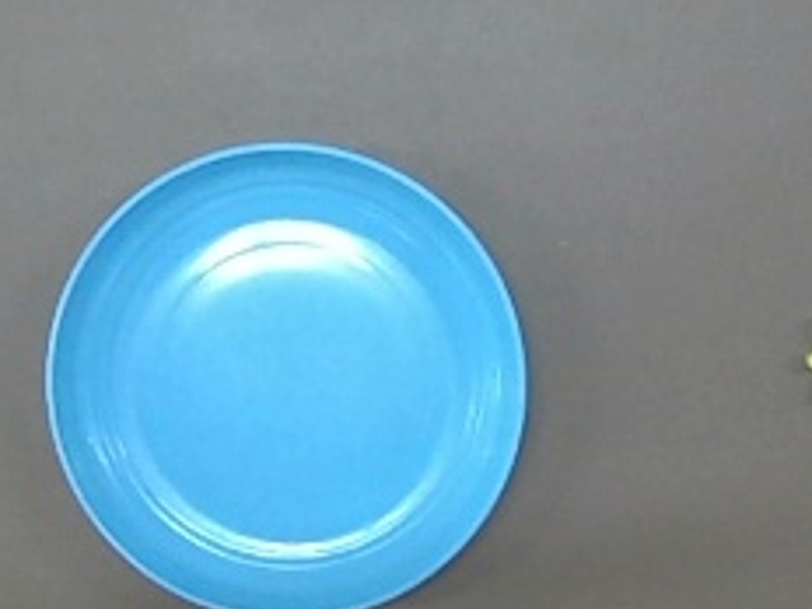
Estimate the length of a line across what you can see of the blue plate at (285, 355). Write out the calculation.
True size ≈ 19.5 cm
Edge pixels: (50, 383), (523, 383)
Size in the image = 523 - 50 = 473 px
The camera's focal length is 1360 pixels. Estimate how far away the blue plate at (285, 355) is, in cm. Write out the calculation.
Distance = focal length · true size / size in the image = 1360 · 19.5 / 473 = 56.1 cm
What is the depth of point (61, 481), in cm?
58.7
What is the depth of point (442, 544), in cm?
56.1
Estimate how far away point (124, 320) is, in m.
0.57
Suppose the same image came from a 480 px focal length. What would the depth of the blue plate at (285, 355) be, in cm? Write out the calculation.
Distance = focal length · true size / size in the image = 480 · 19.5 / 473 = 19.8 cm
